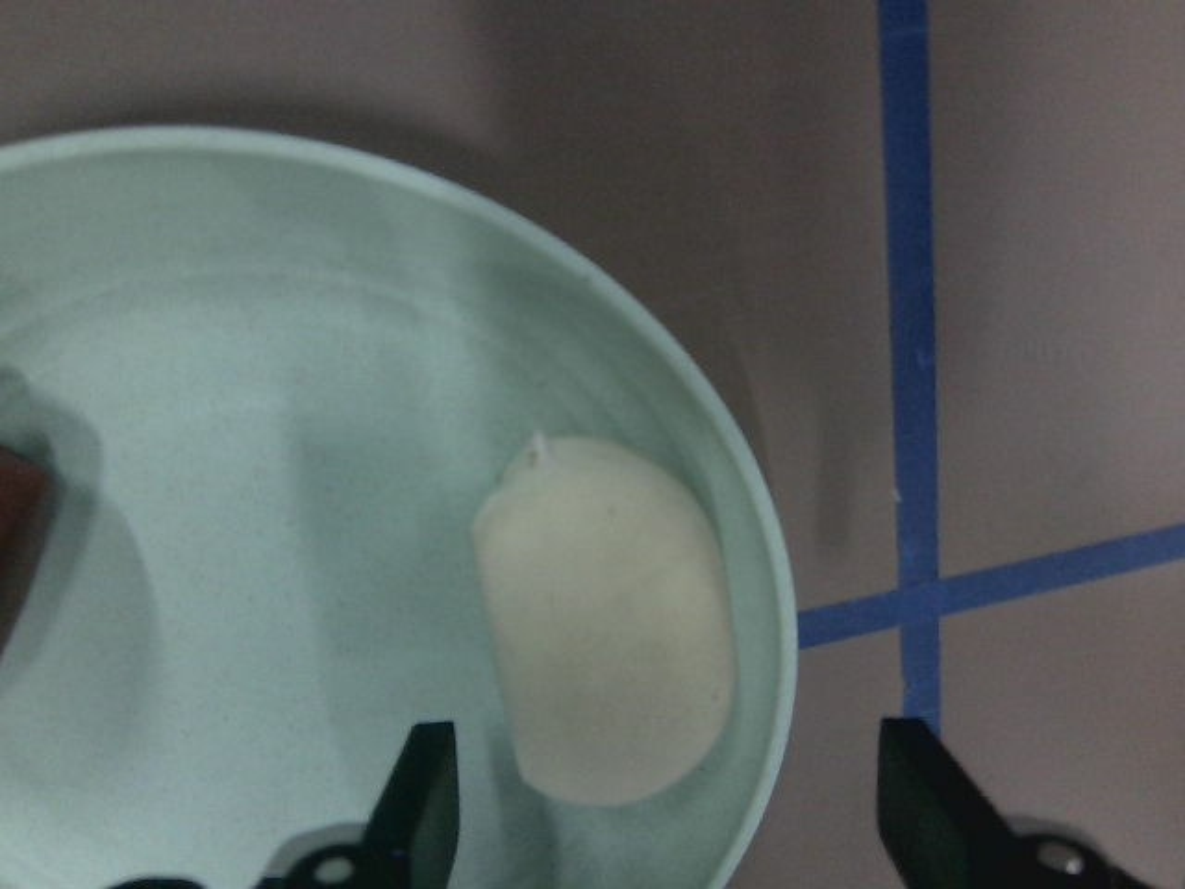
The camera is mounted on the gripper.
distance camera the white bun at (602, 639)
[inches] 5.8 inches.
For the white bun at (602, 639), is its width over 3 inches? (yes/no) No.
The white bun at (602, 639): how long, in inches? Probably 2.6 inches.
